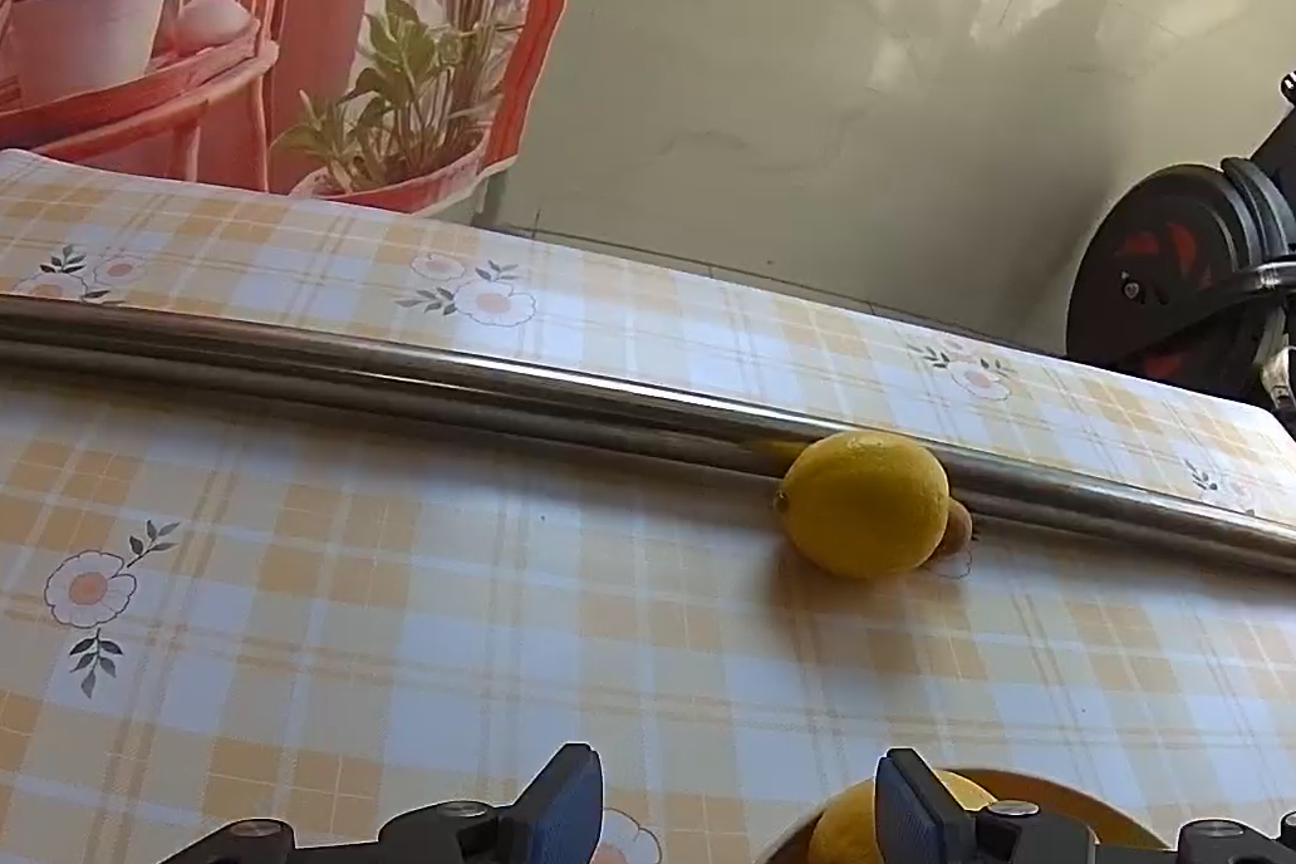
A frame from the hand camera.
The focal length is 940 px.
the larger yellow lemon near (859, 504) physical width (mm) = 62
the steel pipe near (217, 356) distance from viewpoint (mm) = 300
